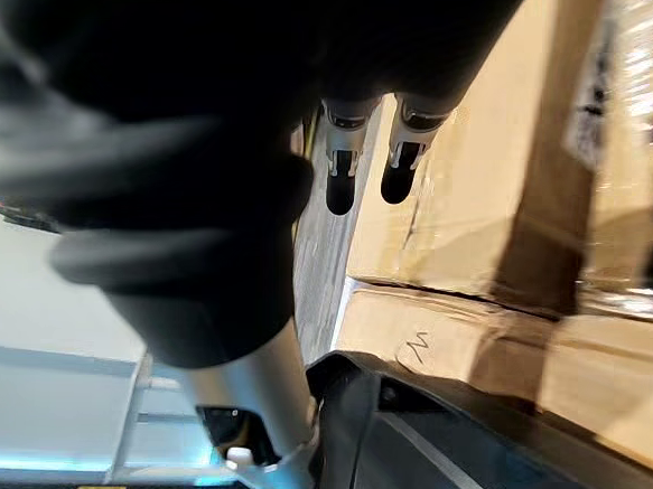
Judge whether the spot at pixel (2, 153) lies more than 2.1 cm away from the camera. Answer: Yes.
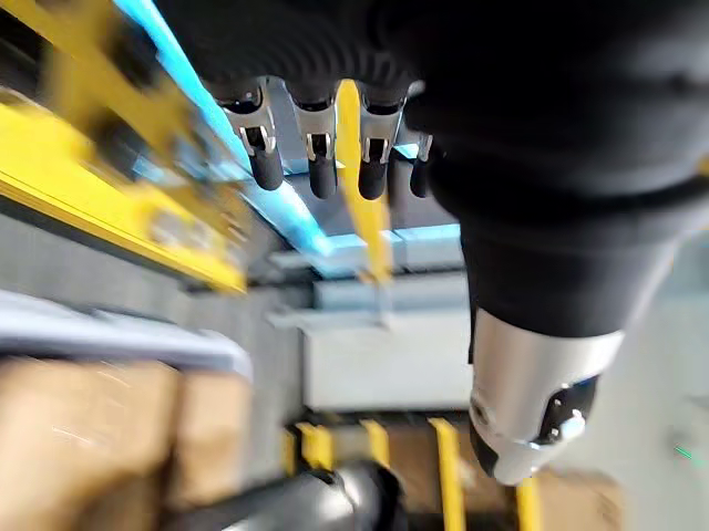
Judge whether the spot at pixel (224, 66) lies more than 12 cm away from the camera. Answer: No.
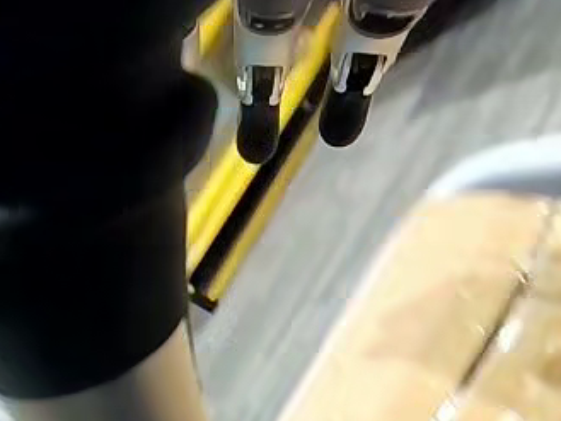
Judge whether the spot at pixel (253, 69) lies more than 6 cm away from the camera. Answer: Yes.
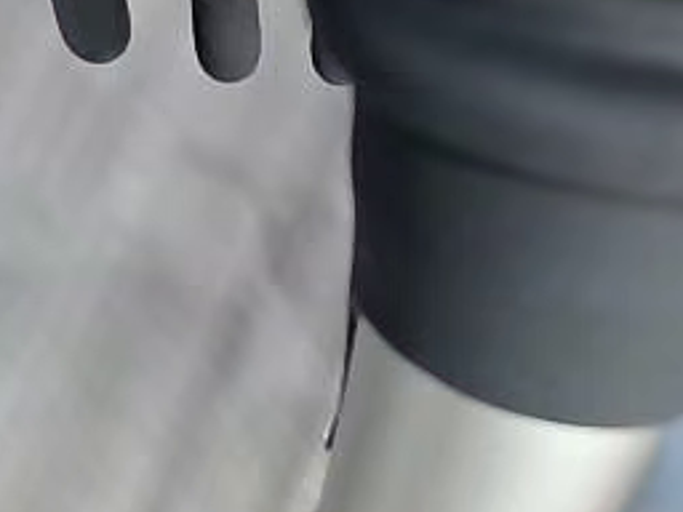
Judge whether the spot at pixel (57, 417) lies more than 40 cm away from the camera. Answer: Yes.
